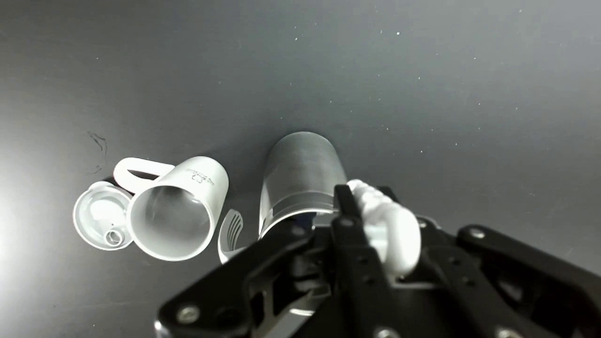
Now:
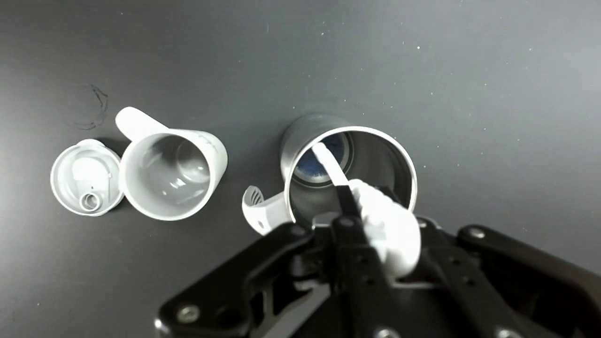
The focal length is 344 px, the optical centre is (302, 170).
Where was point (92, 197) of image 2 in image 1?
[114, 233]
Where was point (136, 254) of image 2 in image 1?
[165, 273]
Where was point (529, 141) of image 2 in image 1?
[529, 107]
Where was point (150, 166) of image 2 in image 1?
[155, 207]
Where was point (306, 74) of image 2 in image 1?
[287, 83]
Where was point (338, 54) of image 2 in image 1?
[316, 56]
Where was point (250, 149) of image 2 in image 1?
[247, 164]
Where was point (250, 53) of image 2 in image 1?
[228, 73]
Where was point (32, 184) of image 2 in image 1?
[60, 228]
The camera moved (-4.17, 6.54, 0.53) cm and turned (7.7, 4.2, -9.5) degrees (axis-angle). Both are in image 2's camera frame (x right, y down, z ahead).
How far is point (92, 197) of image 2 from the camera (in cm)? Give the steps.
Match in image 1: (114, 233)
Lens distortion: small
Without the rotation = (114, 233) rotated by (-7.7, -4.2, 9.5) degrees = (61, 249)
Disparity in y = 249 - 197 = 52 px
Pixels from centre = 249 - 170 = 79 px
Depth = (focal length × move down - pixels from centre × move ahead) / disparity = (344 × 6.54 - 79 × 0.53) / 52 = (2249.76 - 41.87) / 52 = 2207.89 / 52 = 42.5 cm
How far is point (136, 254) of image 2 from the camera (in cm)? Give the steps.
Match in image 1: (165, 273)
Lens distortion: small
Without the rotation = (165, 273) rotated by (-7.7, -4.2, 9.5) degrees = (107, 301)
Disparity in y = 301 - 254 = 47 px
Pixels from centre = 301 - 170 = 131 px
Depth = (focal length × move down - pixels from centre × move ahead) / disparity = (344 × 6.54 - 131 × 0.53) / 47 = (2249.76 - 69.43) / 47 = 2180.33 / 47 = 46.4 cm
